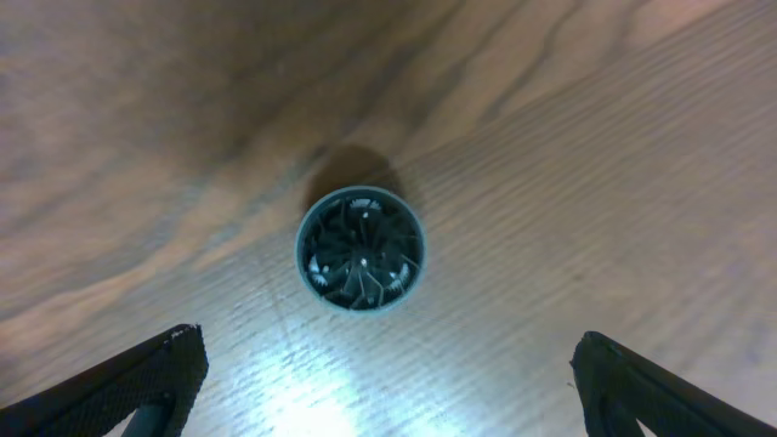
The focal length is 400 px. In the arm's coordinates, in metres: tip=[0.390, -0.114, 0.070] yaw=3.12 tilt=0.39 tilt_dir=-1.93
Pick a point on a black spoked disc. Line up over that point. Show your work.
Black spoked disc: at (359, 238)
Going straight down, the gripper lands at: (365, 297)
Offset right in the image: about -0.001 m
Offset up in the image: about 0.023 m
Image right, in the arm's axes = (cos(yaw), sin(yaw)) = (cos(3.12), sin(3.12)) = (-1.000, 0.022)
Image up, in the arm's axes = (-sin(yaw), cos(yaw)) = (-0.022, -1.000)
Move = offset right * image right + offset up * image up = -0.001 * (-1.000, 0.022) + 0.023 * (-0.022, -1.000) = (0.000, -0.023) m
Goal = tip + move = (0.390, -0.114) + (0.000, -0.023) = (0.390, -0.137) m
Length of the move = sqrt(0.000^2 + (-0.023)^2) = 0.023 m
Lined up already (within 0.02 m)? 0.023 >= 0.02, so no
